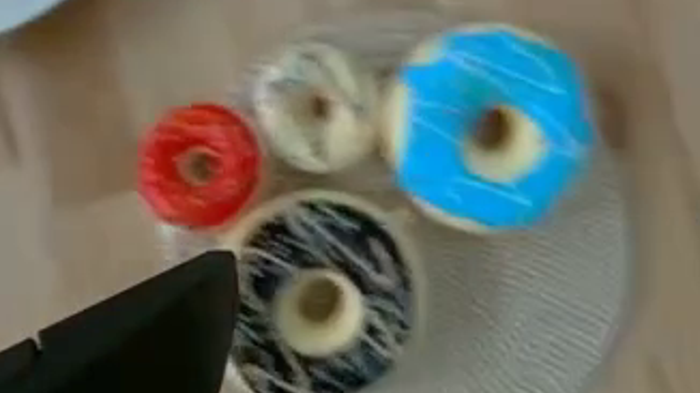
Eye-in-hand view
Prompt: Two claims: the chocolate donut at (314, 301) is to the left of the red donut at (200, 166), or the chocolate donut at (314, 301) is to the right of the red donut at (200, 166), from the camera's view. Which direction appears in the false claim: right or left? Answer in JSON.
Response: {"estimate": "left"}

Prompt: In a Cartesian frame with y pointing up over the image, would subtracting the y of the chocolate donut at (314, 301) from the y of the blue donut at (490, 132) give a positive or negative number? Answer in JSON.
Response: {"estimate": "positive"}

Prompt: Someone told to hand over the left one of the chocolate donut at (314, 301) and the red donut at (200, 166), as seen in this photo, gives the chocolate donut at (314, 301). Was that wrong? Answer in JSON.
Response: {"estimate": "yes"}

